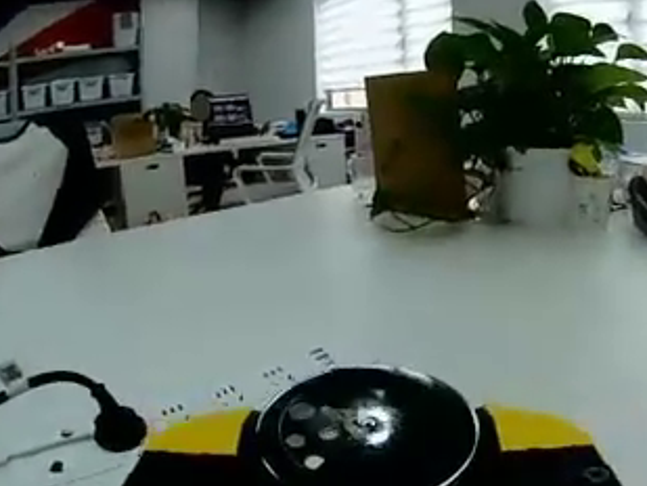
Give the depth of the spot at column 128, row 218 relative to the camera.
95.1 inches.
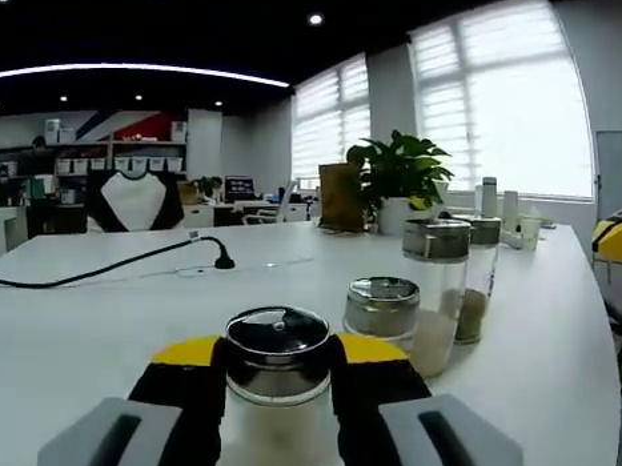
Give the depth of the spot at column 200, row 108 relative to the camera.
183.7 inches.
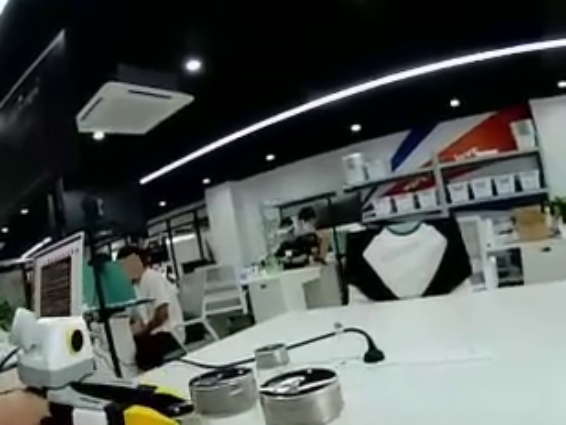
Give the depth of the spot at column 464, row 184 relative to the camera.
182.4 inches.
